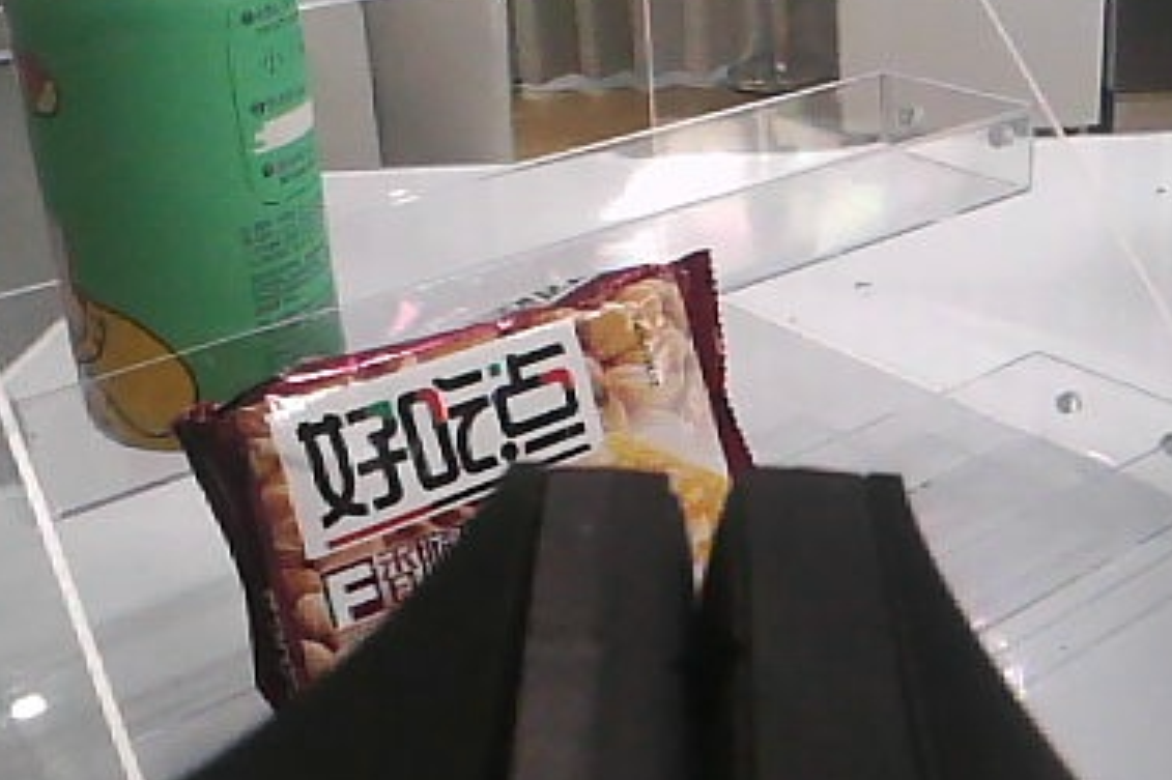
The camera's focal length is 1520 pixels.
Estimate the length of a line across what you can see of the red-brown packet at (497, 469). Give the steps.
Physical span ~ 13.2 cm
Endpoints: (234, 551), (726, 398)
Span in pixels = sqrt((726 - 234)**2 + (551 - 398)**2) = 515 px
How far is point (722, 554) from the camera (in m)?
0.10
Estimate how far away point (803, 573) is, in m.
0.10
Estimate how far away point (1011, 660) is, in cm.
43.8
